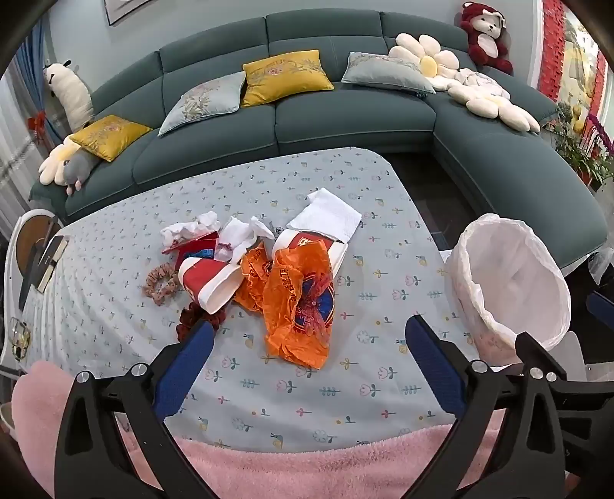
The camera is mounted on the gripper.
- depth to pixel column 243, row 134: 83.3cm.
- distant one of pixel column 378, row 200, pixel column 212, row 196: Pixel column 212, row 196.
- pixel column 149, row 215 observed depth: 47.3cm.
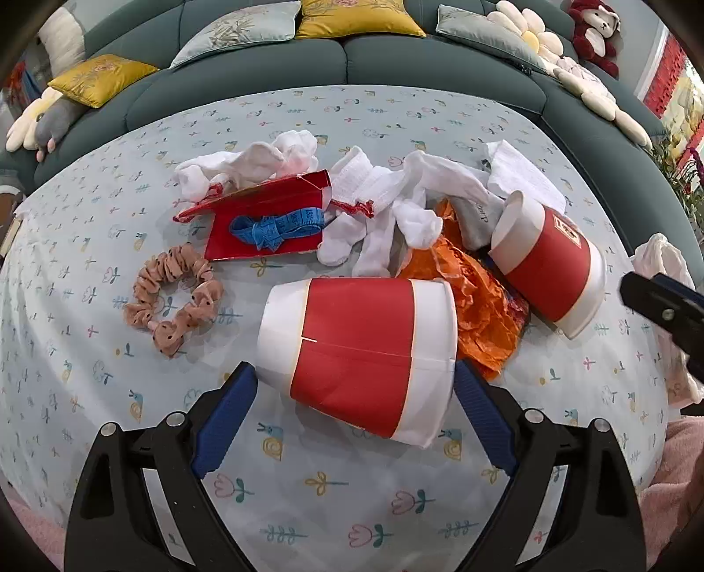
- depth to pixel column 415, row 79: 58.0cm.
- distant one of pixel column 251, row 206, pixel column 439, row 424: Pixel column 251, row 206.
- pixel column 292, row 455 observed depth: 11.9cm.
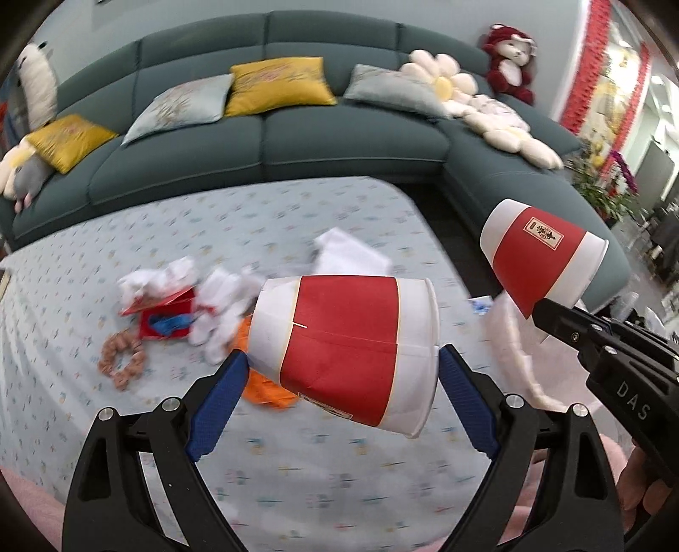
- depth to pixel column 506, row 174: 70.6cm.
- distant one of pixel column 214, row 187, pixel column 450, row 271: Pixel column 214, row 187.
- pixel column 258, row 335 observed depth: 10.7cm.
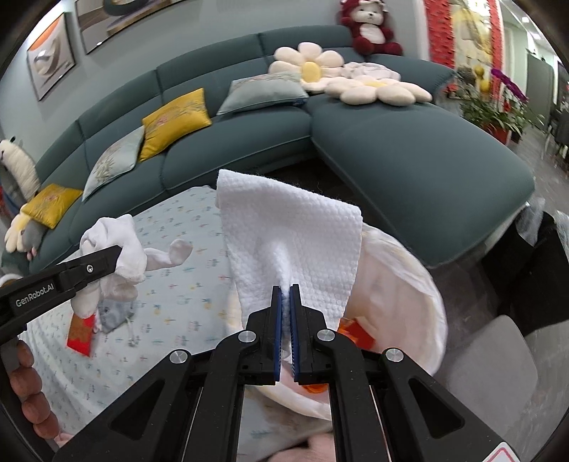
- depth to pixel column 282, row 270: 12.2cm.
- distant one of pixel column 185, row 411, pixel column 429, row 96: Pixel column 429, row 96.
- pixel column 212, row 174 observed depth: 86.2cm.
